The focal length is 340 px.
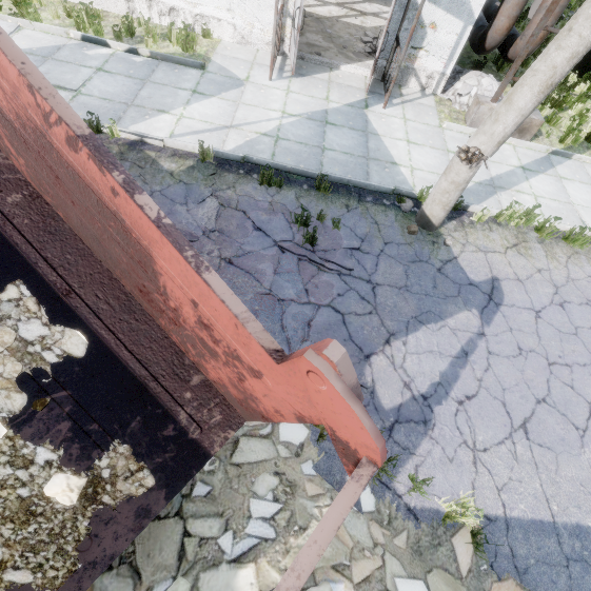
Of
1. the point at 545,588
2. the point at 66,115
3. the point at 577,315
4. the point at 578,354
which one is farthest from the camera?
the point at 577,315

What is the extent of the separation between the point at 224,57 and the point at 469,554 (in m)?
10.9

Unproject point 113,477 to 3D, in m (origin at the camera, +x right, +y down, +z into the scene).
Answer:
(-1.18, 1.19, 2.19)

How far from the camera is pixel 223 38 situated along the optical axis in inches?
367

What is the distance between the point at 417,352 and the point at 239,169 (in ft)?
15.2

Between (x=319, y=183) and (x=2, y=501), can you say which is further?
(x=319, y=183)

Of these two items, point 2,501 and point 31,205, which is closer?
point 2,501

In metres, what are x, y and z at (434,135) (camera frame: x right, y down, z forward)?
(3.48, -3.96, 8.45)

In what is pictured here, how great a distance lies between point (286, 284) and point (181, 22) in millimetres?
7917

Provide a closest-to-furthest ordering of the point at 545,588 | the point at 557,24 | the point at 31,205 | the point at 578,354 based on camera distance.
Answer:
the point at 31,205, the point at 545,588, the point at 578,354, the point at 557,24

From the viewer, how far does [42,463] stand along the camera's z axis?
81.8 inches

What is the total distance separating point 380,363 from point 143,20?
10.3 m

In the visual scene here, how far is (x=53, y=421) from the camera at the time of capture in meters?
2.19

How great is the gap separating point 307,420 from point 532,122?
1052 centimetres

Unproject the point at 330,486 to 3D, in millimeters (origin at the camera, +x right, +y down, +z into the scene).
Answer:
(394, 2140, 3663)

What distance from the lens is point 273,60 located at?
8204 mm

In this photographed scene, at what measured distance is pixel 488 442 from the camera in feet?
14.1

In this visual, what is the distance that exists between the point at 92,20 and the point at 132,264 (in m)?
9.71

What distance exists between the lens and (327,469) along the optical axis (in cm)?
378

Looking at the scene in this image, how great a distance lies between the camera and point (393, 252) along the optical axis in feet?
19.6

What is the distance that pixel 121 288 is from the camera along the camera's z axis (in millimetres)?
2615

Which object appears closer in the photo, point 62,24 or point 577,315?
point 577,315

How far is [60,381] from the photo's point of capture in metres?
2.27
